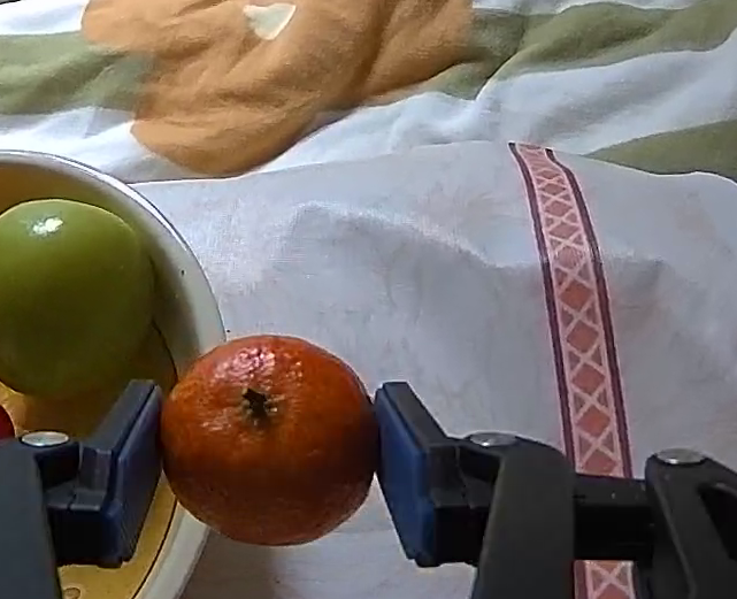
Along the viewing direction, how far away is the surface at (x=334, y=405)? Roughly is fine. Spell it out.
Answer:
one hundred twenty-eight millimetres
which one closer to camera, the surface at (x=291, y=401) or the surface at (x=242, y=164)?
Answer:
the surface at (x=291, y=401)
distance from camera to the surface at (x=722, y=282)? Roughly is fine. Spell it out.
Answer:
two hundred thirty-three millimetres
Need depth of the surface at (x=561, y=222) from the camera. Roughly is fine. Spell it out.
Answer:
two hundred sixty millimetres
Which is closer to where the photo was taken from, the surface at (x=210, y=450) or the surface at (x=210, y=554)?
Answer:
the surface at (x=210, y=450)
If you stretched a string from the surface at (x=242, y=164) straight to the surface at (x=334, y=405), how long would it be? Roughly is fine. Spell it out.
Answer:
four hundred twenty-one millimetres
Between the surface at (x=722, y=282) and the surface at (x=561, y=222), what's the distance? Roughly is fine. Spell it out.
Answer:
fifty-four millimetres
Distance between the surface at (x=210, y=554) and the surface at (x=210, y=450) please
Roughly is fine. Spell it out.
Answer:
one hundred eleven millimetres
